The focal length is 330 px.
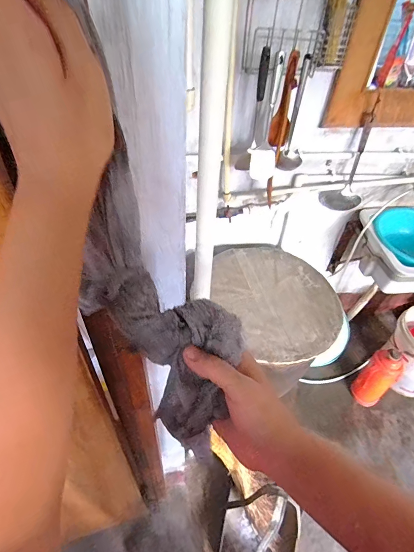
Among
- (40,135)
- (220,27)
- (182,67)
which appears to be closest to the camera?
(40,135)

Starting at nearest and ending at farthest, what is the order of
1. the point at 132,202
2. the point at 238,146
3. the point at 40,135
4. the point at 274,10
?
1. the point at 40,135
2. the point at 132,202
3. the point at 274,10
4. the point at 238,146

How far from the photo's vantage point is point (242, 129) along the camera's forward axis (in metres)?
1.06

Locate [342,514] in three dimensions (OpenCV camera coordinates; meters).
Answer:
(0.124, 0.219, 0.307)

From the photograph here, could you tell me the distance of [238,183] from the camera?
1198 mm

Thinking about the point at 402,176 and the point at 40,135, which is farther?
the point at 402,176

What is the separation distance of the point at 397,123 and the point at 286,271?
0.61 metres

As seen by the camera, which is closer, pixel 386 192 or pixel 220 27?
pixel 220 27

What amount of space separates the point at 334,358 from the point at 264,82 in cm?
117.7

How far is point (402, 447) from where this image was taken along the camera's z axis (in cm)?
141.6

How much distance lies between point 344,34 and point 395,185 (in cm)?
59.3

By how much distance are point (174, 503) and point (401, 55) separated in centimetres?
165.8

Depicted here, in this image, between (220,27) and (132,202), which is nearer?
(132,202)

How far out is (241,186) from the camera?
1.21m

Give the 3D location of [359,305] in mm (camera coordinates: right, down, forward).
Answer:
(734, 143, 1612)

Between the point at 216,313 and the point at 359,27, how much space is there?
100.5 cm

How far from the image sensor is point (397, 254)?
1187 mm

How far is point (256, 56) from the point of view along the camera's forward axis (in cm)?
87.8

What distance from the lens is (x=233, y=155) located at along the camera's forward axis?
1114 mm

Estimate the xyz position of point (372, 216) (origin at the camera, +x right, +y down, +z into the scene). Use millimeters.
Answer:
(649, -232, 1310)

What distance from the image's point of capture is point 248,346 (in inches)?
40.71

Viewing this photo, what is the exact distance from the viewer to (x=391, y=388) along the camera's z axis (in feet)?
5.21

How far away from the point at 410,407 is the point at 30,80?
6.029 feet
